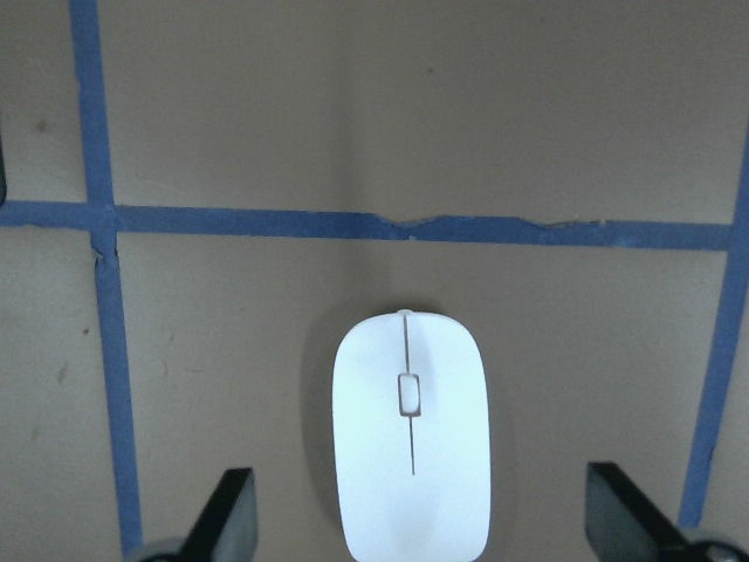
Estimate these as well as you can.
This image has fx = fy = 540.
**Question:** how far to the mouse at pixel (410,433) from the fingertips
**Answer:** 37 mm.

